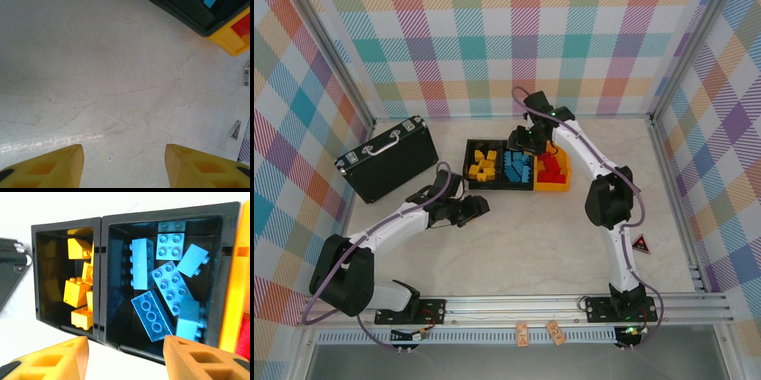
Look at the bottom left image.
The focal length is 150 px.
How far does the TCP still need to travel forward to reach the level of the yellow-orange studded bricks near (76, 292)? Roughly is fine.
Around 15 cm to go.
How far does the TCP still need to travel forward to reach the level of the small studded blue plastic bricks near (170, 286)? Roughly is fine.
Around 11 cm to go.
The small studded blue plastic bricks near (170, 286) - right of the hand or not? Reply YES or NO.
YES.
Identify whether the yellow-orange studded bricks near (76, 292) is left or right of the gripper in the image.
Left, no doubt.
